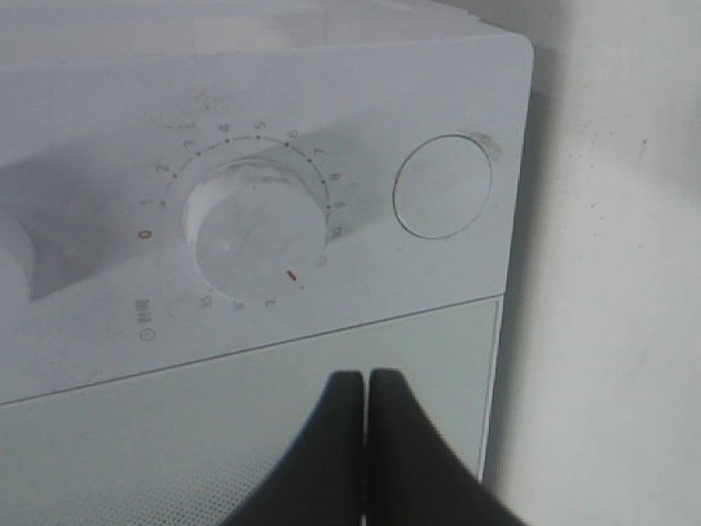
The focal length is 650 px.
Give me the depth of the spot at pixel (22, 136).
Approximately 15.7 centimetres.
What's the distance from my viewpoint to the spot at pixel (673, 243)?
Maybe 17.9 centimetres.
Which has the larger depth value, the spot at pixel (300, 270) or the spot at pixel (479, 234)?
The spot at pixel (479, 234) is further.
Find out if the spot at pixel (301, 27) is farther than 43 centimetres from the camera
No.
